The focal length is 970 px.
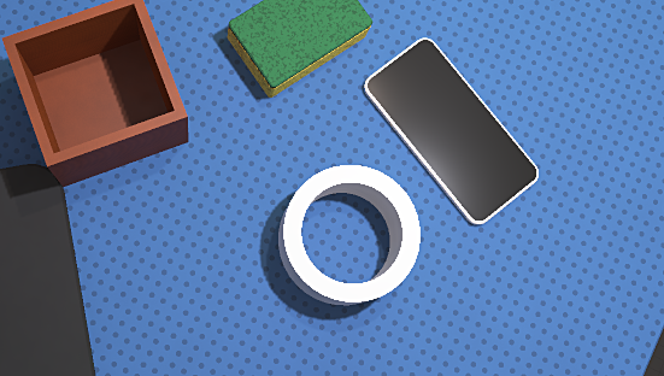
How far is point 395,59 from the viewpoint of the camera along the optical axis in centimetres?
79.1

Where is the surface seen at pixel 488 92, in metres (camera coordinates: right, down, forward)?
(0.129, -0.079, 0.806)

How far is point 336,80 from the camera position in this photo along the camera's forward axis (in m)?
0.790

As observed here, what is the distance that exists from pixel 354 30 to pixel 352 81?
0.155 feet

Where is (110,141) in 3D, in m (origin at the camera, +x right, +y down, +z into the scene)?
(-0.156, -0.033, 0.670)

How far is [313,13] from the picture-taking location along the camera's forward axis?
76.0cm

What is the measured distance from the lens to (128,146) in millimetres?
698

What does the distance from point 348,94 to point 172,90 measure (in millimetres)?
166

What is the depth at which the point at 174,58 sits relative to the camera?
774 mm

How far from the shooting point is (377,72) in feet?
2.583

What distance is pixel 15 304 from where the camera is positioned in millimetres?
715

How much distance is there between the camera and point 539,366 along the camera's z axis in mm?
773

